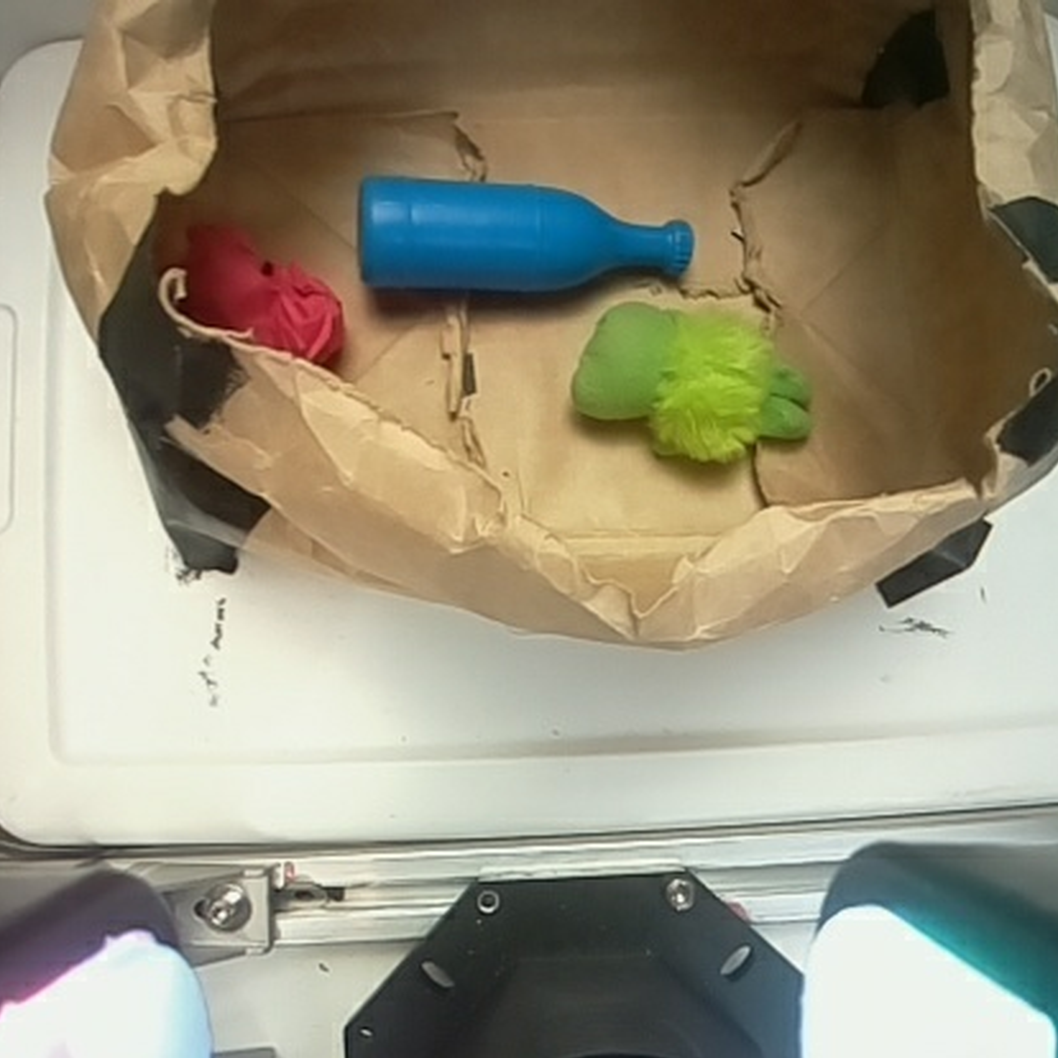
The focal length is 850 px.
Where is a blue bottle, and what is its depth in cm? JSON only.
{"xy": [428, 231], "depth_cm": 26.0}
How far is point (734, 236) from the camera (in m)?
0.30
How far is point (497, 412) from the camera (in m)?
0.29
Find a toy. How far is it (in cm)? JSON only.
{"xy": [701, 371], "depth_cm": 25.6}
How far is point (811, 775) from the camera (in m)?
0.28
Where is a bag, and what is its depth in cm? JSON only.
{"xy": [854, 152], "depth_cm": 29.3}
